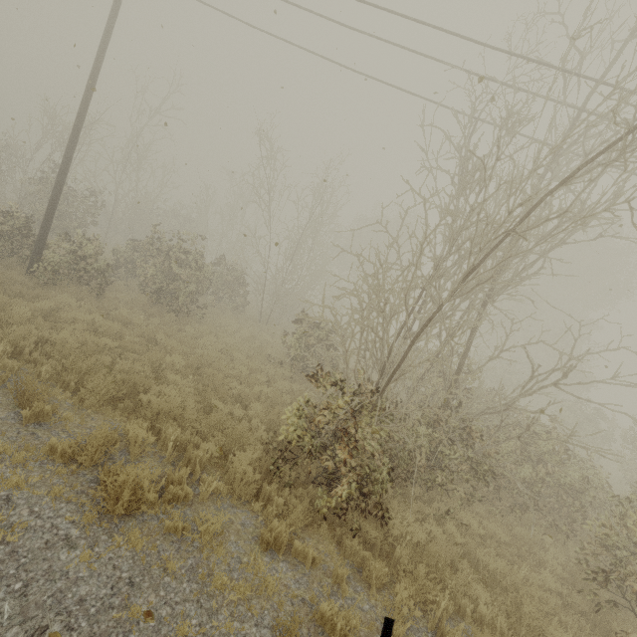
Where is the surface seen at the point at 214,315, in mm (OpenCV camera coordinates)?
(-5613, -188, 17188)

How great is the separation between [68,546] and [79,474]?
4.12 feet

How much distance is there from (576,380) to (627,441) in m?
12.9

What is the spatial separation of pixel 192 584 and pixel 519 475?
28.8ft

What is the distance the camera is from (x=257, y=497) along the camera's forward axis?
20.0ft

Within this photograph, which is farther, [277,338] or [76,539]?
[277,338]

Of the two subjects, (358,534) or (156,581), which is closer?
(156,581)

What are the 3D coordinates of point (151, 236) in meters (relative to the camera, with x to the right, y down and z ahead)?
(-7.75, -3.82, 14.81)

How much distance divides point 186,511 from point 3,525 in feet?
7.07

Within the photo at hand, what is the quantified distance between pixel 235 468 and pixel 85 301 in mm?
9461

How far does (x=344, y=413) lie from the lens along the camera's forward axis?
612cm

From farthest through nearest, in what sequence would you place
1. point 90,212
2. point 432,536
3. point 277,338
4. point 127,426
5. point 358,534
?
1. point 90,212
2. point 277,338
3. point 432,536
4. point 358,534
5. point 127,426

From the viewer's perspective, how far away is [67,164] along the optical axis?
11.3m

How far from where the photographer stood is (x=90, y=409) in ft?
20.8

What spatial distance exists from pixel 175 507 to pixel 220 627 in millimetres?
1826

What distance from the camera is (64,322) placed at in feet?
31.4

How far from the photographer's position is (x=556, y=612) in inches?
238

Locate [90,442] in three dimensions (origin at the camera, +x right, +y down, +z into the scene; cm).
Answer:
(-356, 193, 497)

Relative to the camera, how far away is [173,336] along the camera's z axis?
11703mm

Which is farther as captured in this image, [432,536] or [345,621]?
[432,536]

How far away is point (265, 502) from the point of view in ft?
19.1

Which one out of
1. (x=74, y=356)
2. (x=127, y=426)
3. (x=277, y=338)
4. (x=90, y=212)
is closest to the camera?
(x=127, y=426)
